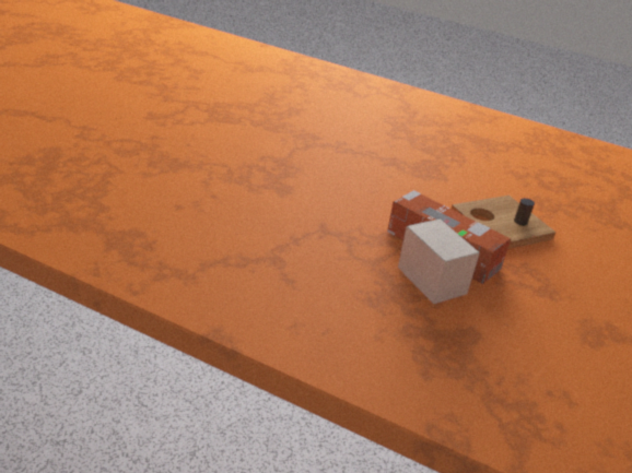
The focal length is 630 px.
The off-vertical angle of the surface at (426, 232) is 90°.
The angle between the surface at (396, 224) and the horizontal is 90°.
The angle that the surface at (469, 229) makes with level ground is 0°.
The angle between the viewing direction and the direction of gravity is 56°.
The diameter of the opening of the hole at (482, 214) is 1.1 inches.
